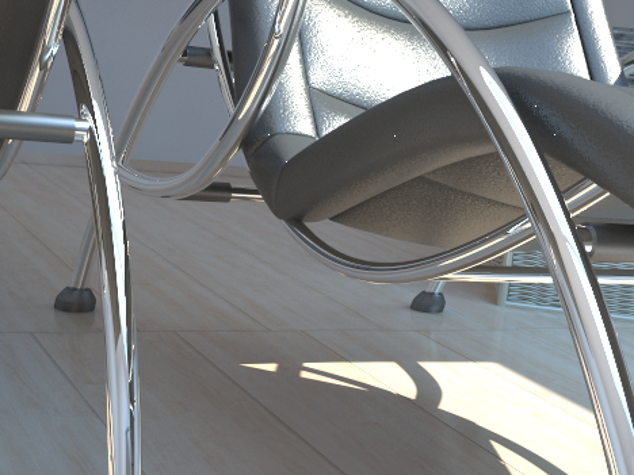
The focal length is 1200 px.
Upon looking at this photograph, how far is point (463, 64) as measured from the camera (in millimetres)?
1044

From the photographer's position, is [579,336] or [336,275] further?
[336,275]

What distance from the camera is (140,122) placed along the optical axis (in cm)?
198

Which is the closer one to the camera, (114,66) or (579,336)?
(579,336)

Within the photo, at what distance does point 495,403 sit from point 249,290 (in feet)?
2.72

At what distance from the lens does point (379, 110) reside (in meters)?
1.28

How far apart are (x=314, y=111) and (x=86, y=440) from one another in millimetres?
533

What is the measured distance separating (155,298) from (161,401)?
684mm

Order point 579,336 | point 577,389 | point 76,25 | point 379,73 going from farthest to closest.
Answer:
point 577,389, point 379,73, point 76,25, point 579,336

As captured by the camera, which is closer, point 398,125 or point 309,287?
point 398,125

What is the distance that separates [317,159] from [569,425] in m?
0.72

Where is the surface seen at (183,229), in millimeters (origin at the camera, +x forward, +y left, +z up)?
(3346, 360, 22)

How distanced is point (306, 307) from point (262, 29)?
95cm

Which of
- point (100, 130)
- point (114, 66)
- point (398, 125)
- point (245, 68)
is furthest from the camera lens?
point (114, 66)

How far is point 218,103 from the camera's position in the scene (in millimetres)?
4610

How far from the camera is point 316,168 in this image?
1.42m

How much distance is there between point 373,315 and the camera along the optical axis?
2519mm

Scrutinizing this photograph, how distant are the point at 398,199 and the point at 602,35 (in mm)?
699

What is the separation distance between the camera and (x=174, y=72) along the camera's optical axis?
14.8 ft

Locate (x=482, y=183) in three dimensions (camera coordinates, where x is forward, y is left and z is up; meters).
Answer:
(1.34, -0.19, 0.06)

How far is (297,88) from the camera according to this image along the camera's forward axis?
65.5 inches

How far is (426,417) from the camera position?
6.06ft

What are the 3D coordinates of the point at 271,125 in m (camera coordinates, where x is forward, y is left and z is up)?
(1.61, 0.06, 0.15)
